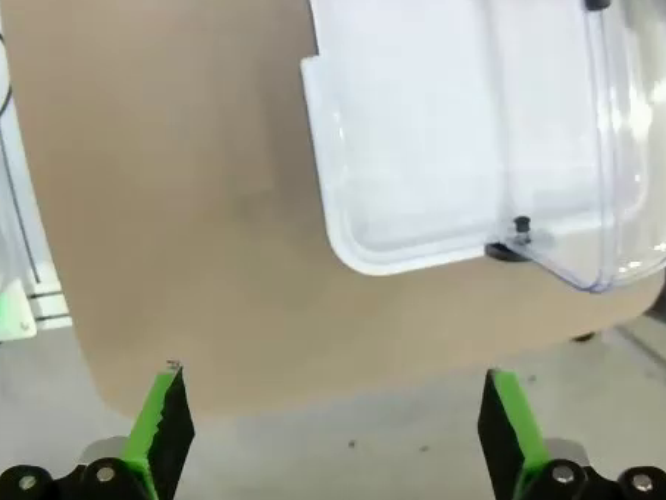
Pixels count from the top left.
### In this picture, how far from the camera is the white tray seen at column 425, row 163?
1. 433 millimetres 2. 205 millimetres 3. 914 millimetres
1.

### The point at column 55, row 372 is further than the point at column 194, row 396 by how much?
1. 1868 millimetres 2. 913 millimetres 3. 1306 millimetres 4. 638 millimetres
2.

### Depth estimate for the point at column 143, row 256, please.
1. 880 millimetres 2. 1791 millimetres 3. 212 millimetres 4. 432 millimetres
4.

### please estimate depth for the point at column 331, row 494
1. 1066 millimetres 2. 1579 millimetres
2.

### between the point at column 631, row 208 and the point at column 244, row 18 which is further from camera
1. the point at column 631, row 208 2. the point at column 244, row 18
2.

